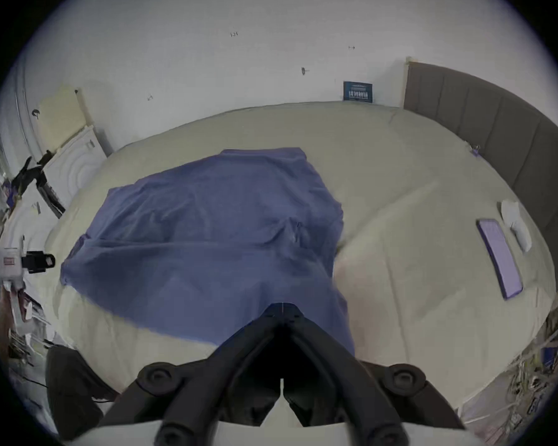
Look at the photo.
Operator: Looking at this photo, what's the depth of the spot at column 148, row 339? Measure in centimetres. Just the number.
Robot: 16.0
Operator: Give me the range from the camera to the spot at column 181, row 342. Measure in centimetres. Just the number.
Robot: 15.7
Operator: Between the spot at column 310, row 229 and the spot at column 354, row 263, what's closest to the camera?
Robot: spot at column 354, row 263
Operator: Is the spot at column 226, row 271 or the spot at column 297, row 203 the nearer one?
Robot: spot at column 226, row 271
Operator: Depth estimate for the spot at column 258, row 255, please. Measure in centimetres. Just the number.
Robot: 20.7
